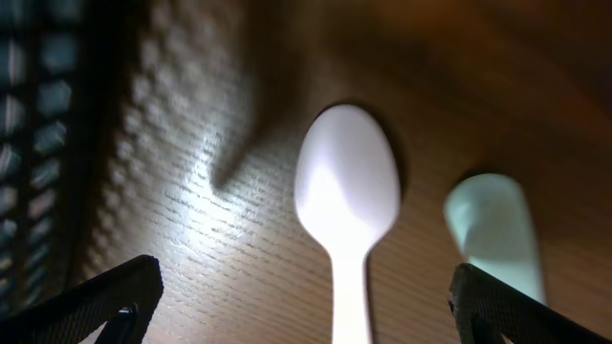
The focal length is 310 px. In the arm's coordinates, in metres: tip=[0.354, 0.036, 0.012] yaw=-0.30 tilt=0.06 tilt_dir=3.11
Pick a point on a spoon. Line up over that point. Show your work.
Spoon: pixel (347, 181)
Where the gripper would land: (307, 231)
Offset right in the image ≈ 0.013 m
Offset up in the image ≈ 0.026 m
Image right, in the arm's axes = (cos(yaw), sin(yaw)) = (cos(-0.30), sin(-0.30)) = (0.955, -0.296)
Image up, in the arm's axes = (-sin(yaw), cos(yaw)) = (0.296, 0.955)
Move = offset right * image right + offset up * image up = 0.013 * (0.955, -0.296) + 0.026 * (0.296, 0.955) = (0.020, 0.021) m
Goal = tip + move = (0.354, 0.036) + (0.020, 0.021) = (0.374, 0.057) m
Distance to move = sqrt(0.020^2 + 0.021^2) = 0.029 m
Lined up before moving (within 0.02 m)? 0.029 >= 0.02, so no
